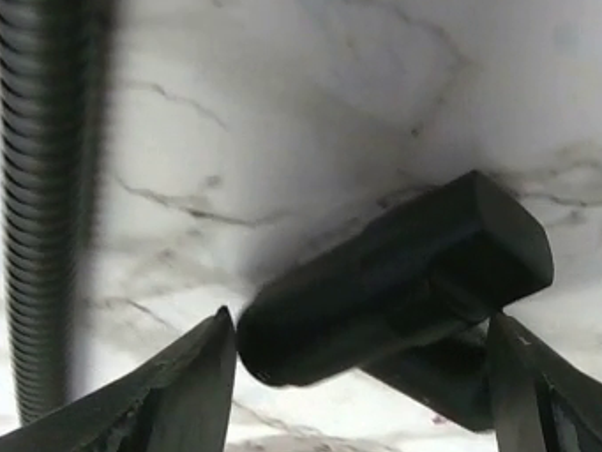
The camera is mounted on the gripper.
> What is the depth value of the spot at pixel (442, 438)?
The distance from the camera to the spot at pixel (442, 438) is 20.5 cm.
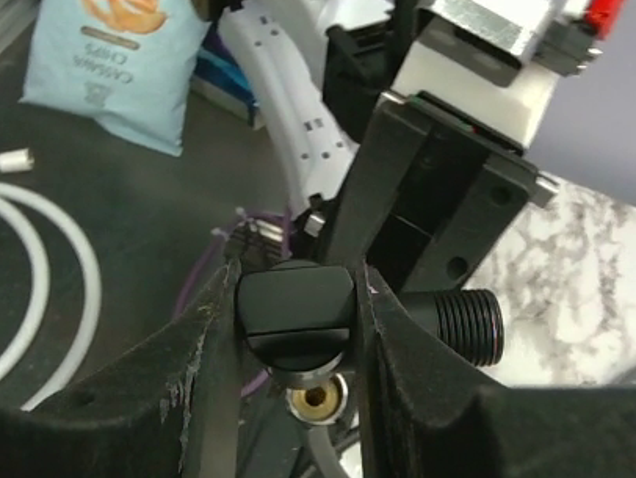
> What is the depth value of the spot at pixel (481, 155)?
The distance from the camera to the spot at pixel (481, 155) is 23.7 cm.
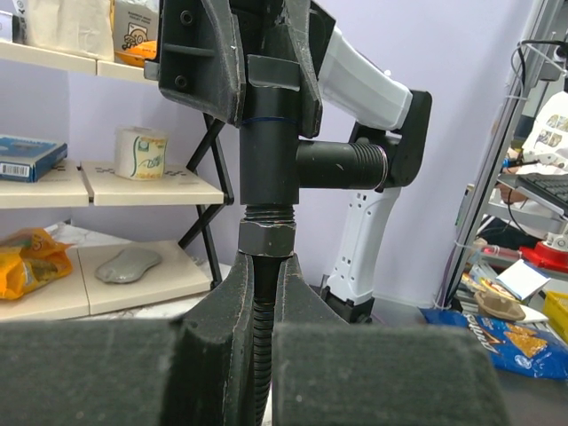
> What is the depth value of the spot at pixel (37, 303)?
The distance from the camera to the spot at pixel (37, 303) is 59.3 cm.
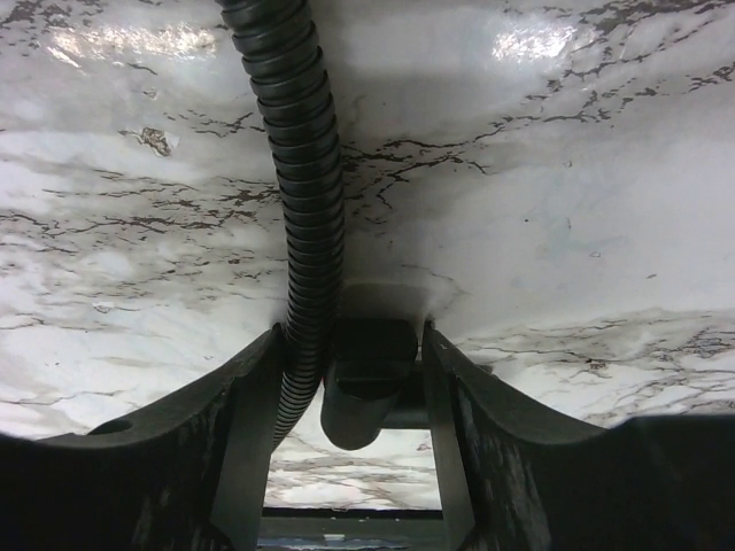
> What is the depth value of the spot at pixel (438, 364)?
The distance from the camera to the spot at pixel (438, 364) is 11.4 cm.
